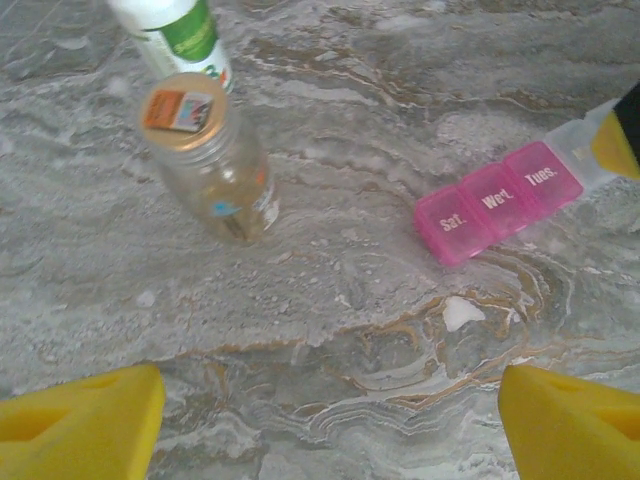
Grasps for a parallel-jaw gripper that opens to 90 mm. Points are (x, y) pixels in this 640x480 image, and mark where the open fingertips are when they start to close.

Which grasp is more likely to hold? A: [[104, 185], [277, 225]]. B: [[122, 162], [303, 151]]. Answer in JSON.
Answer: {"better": "B", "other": "slips"}

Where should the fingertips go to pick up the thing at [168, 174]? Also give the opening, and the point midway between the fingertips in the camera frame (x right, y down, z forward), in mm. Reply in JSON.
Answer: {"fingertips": [[146, 194], [275, 121]], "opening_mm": 69, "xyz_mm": [-52, -39, 183]}

